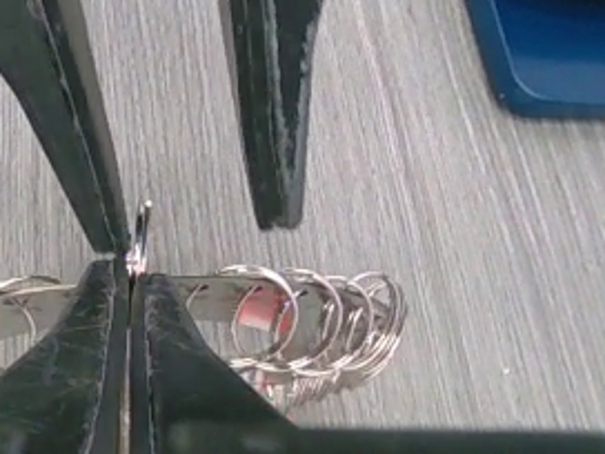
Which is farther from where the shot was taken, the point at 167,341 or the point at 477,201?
the point at 477,201

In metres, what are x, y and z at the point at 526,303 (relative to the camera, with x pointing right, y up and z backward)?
(0.086, -0.030, -0.364)

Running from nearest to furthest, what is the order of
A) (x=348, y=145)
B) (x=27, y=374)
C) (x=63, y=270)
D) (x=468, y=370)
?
(x=27, y=374), (x=63, y=270), (x=468, y=370), (x=348, y=145)

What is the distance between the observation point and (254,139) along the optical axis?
133 millimetres

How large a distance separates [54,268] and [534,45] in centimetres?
24.2

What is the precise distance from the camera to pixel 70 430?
78mm

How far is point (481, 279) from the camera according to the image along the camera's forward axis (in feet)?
1.189

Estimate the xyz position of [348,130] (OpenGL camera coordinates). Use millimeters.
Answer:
(18, 41, -373)

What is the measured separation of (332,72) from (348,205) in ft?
0.207

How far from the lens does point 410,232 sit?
361 mm

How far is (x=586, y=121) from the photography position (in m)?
0.411

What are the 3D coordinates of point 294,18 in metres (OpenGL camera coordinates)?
(-0.001, 0.028, -0.118)

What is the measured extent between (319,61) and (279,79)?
0.865ft

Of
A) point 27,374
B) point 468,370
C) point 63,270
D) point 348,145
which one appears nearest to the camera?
point 27,374

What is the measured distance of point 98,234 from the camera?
0.454 ft

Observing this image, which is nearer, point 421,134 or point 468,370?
point 468,370

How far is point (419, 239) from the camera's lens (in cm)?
36.2

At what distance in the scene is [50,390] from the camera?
88mm

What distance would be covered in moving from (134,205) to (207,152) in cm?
3.9

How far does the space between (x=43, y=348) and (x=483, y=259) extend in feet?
0.929

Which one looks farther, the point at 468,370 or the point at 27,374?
the point at 468,370

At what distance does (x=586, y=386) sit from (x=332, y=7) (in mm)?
188

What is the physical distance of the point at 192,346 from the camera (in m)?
0.105
